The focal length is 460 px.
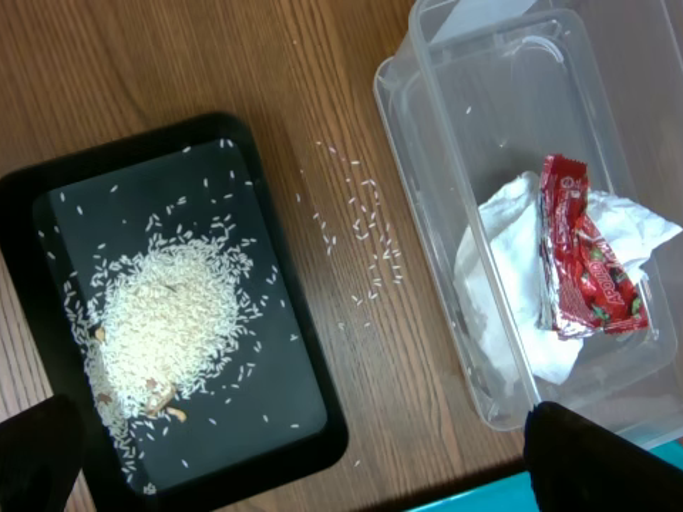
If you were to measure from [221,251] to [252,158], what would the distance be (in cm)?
7.6

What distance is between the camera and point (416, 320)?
38.9 centimetres

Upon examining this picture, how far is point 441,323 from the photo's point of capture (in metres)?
0.393

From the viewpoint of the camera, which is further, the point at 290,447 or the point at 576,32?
the point at 576,32

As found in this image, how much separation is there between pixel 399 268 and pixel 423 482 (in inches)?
7.20

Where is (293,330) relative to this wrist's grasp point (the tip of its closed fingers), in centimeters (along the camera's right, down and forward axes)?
(-3.1, 2.6, 27.3)

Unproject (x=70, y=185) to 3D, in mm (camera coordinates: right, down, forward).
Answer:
(-205, -53, 335)

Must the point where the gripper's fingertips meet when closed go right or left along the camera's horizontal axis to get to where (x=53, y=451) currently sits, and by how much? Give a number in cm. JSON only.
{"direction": "left", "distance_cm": 4.5}

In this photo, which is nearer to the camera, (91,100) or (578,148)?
(91,100)

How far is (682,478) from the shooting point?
0.067 m

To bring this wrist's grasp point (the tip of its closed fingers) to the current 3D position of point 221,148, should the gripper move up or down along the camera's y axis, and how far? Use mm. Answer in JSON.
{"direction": "up", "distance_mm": 118}

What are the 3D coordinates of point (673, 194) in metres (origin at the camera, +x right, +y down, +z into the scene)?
(0.253, -0.047, 0.369)

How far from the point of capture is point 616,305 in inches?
13.52

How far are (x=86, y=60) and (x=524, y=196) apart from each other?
348 mm

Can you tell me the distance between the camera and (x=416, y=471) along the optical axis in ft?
1.285

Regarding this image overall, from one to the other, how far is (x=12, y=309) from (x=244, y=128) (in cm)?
22.3

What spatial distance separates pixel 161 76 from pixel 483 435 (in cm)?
39.6

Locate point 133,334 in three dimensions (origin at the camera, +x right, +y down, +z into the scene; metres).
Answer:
(-0.160, 0.061, 0.344)

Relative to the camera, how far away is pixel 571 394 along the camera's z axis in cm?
40.8

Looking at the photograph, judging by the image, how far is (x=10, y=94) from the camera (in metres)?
0.329

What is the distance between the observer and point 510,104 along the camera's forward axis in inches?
15.58

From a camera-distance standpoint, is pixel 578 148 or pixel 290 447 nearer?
pixel 290 447

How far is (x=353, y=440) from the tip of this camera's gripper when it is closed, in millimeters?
311

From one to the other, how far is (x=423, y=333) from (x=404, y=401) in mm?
59

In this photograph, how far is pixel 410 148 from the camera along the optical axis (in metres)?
0.380
